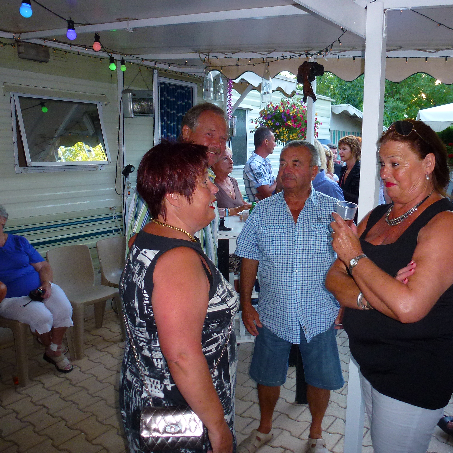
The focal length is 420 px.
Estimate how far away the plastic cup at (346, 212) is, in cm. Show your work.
Edge pixels: (336, 210), (357, 210)
Physical size ≈ 6.9 cm
Size in pixels = 357 - 336 = 21 px
Depth = focal length * physical size / size in pixels = 420 * 6.9 / 21 = 138.0 cm
